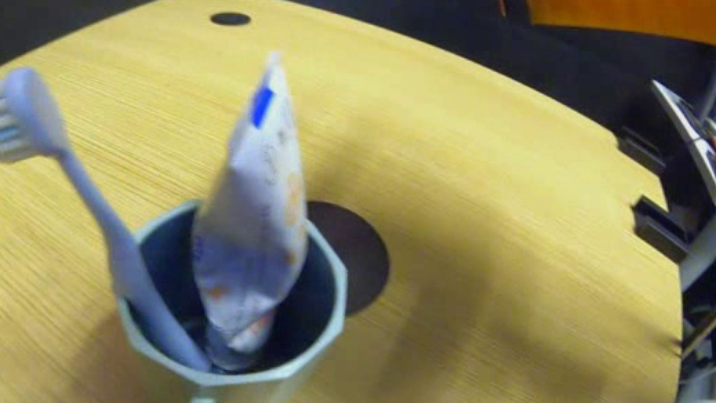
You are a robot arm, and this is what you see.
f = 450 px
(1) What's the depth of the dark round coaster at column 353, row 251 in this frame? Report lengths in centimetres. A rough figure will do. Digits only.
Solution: 29
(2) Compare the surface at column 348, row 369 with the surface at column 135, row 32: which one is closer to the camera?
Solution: surface at column 348, row 369
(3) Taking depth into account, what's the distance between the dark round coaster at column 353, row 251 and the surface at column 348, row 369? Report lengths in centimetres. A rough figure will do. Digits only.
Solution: 9
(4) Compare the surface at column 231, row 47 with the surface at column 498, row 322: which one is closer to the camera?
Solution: surface at column 498, row 322
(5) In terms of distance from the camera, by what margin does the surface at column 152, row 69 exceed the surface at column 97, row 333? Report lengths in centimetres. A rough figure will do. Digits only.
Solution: 20
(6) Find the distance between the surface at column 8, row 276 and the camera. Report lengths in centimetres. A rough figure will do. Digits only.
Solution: 20
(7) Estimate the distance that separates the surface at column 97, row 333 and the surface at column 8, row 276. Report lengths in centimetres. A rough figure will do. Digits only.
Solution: 8
